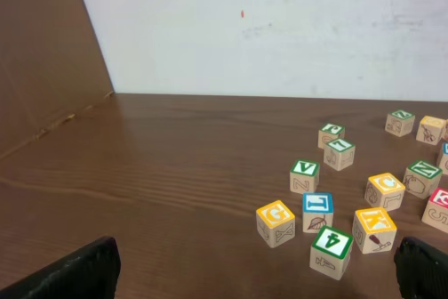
### does the tool need to go right to center on the blue-faced cube at pixel (318, 203)
Write 1 for yes and 0 for no.
1

### how far ahead along the gripper direction is the blue-faced cube at pixel (318, 203)
Give it in cm.
17.6 cm

